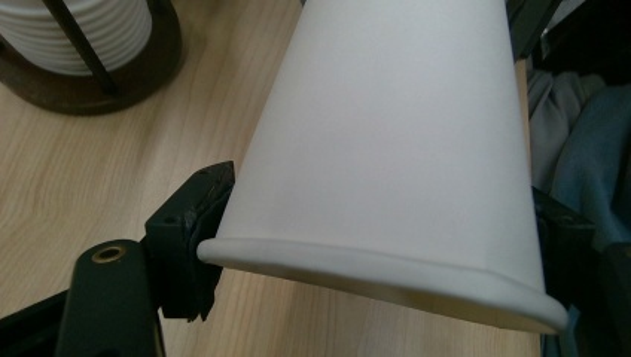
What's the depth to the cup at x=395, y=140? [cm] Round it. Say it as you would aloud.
six centimetres
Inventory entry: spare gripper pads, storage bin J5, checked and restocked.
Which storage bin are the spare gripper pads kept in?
The spare gripper pads are kept in bin J5.
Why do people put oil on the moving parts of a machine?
Oil reduces friction, so the parts move smoothly and wear out more slowly.
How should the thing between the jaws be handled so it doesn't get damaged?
Grip it gently, since it's a thin-walled cup that could be crushed by a hard squeeze.
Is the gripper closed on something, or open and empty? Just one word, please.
Closed
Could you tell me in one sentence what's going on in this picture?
A dark gripper is holding a white paper cup over a light wood-grain surface, with a dark holder containing a ribbed white stack in the upper left.
